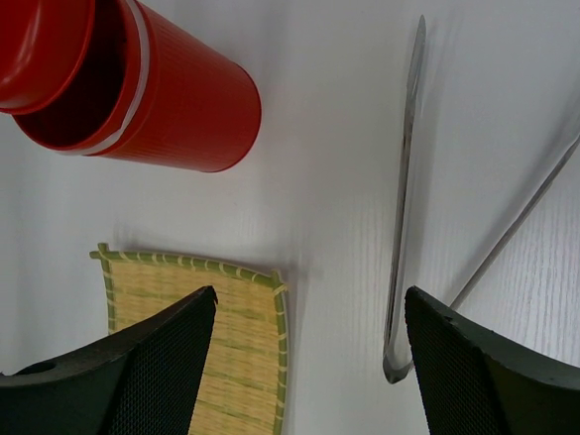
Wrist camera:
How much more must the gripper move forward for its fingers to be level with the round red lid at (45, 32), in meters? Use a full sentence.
The forward distance from the fingertips along the approach axis to the round red lid at (45, 32) is 0.103 m.
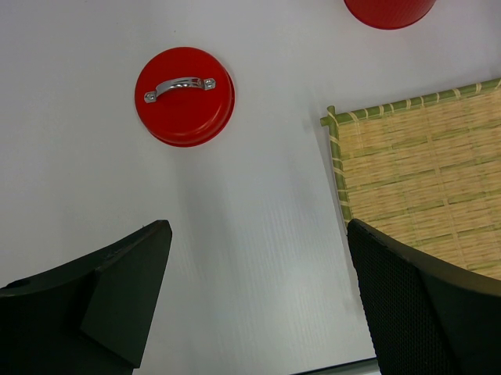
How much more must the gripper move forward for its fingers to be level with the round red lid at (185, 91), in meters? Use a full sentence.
The forward distance from the fingertips along the approach axis to the round red lid at (185, 91) is 0.201 m.
